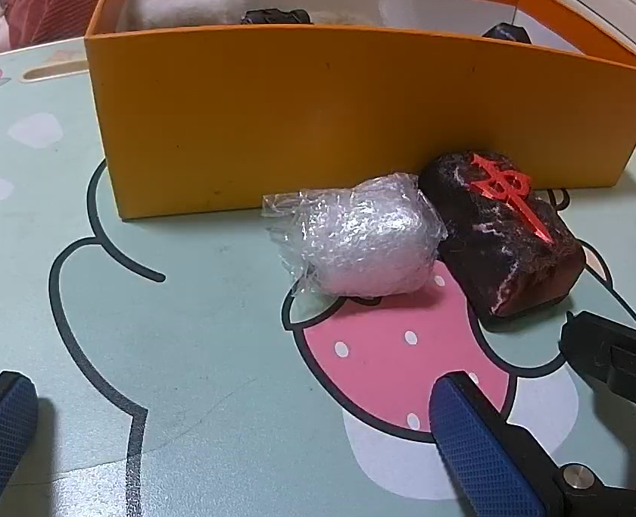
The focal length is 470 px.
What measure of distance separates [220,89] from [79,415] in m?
0.10

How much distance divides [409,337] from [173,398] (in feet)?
0.23

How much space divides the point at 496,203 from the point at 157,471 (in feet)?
0.40

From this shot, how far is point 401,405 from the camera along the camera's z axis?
0.396 ft

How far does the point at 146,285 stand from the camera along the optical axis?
13.5cm

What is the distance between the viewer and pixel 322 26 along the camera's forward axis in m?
0.12

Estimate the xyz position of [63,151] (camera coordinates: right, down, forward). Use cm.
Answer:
(-10.8, -4.6, 17.4)

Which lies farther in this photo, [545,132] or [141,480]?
[545,132]

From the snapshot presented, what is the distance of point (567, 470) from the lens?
7.2 cm

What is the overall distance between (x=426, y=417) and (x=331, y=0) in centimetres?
20.9

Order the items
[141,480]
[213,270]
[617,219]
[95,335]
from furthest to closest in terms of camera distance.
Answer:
1. [617,219]
2. [213,270]
3. [95,335]
4. [141,480]

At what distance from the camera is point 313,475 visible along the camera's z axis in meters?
0.10

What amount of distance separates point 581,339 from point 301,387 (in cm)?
8.9

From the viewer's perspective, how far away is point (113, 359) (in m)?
0.12

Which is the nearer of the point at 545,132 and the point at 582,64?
the point at 582,64

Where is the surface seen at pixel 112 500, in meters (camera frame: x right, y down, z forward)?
(-0.046, 0.058, 0.092)

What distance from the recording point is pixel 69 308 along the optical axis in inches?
4.93

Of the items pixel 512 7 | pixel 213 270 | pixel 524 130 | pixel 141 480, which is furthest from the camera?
pixel 512 7

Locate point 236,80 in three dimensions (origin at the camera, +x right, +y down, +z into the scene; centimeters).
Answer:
(-2.1, -4.9, 12.1)

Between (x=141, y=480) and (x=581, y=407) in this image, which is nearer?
(x=141, y=480)

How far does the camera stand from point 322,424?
0.11 meters

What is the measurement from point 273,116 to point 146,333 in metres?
0.07

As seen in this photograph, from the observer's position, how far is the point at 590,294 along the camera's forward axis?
0.16 metres
